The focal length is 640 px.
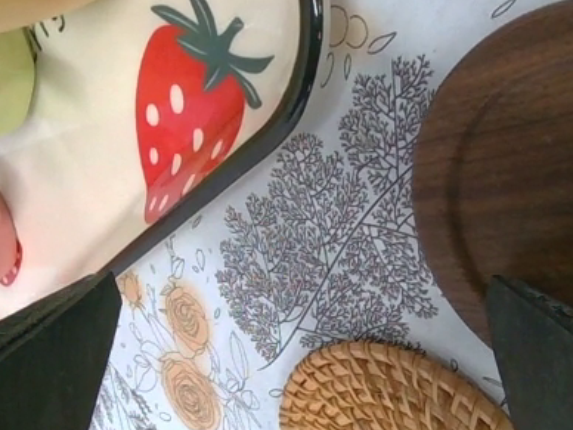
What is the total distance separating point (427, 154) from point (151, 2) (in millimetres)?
111

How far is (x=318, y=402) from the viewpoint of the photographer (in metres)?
0.212

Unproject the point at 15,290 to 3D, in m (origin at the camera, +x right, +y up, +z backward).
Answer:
(-0.154, -0.043, -0.365)

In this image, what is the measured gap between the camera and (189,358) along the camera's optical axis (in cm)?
27.0

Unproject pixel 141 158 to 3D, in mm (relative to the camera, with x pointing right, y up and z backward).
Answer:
(-55, 21, -241)

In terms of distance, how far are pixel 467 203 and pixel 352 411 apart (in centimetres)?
8.7

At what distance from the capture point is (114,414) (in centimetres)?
33.9

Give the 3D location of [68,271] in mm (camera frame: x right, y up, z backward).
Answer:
(-106, -27, -313)

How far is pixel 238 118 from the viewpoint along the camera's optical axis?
19.1 centimetres

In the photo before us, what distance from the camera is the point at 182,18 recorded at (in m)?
0.201

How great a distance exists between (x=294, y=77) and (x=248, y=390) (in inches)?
5.39

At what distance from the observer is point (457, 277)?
15.7cm

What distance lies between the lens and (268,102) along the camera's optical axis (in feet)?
0.588

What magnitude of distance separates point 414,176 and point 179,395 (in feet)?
0.576

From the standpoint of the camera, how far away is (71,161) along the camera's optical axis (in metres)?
0.278

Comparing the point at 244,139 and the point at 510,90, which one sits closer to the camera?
the point at 510,90

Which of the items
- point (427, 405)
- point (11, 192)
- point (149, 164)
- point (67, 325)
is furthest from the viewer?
point (11, 192)

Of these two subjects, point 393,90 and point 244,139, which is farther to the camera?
point 244,139

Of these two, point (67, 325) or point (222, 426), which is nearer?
point (67, 325)

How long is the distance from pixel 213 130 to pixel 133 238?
75mm

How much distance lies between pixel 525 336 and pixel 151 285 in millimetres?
183

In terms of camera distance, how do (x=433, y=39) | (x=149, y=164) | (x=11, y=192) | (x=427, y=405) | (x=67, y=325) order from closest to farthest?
(x=67, y=325)
(x=433, y=39)
(x=427, y=405)
(x=149, y=164)
(x=11, y=192)

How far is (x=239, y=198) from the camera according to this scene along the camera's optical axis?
21.5 cm
